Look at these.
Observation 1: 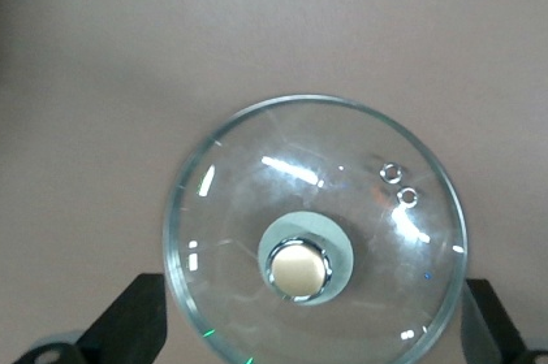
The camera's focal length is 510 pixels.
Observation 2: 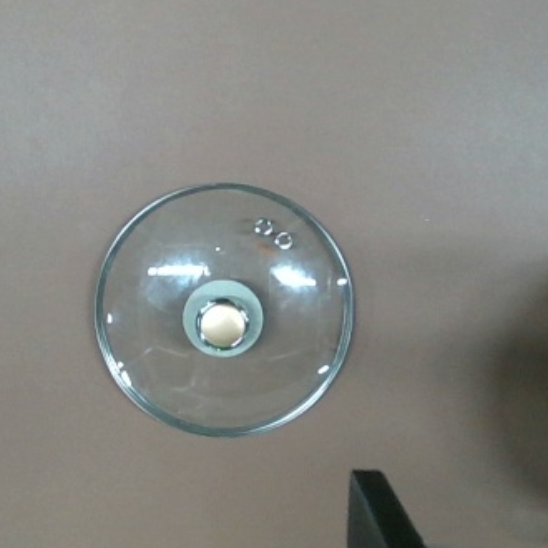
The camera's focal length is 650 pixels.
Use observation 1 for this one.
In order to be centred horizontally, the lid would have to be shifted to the left.
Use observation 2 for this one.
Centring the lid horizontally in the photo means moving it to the right.
